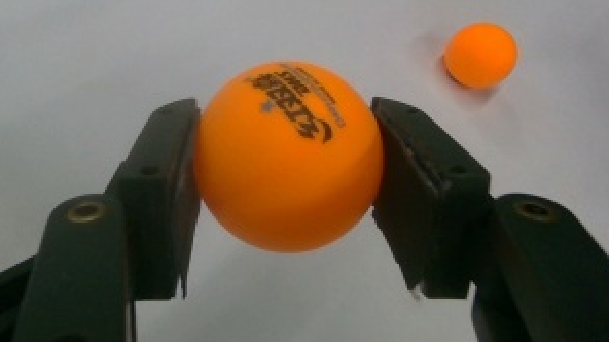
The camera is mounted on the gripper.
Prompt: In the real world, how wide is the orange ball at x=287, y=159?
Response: approx. 0.033 meters

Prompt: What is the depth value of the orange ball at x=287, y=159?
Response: approx. 0.069 meters

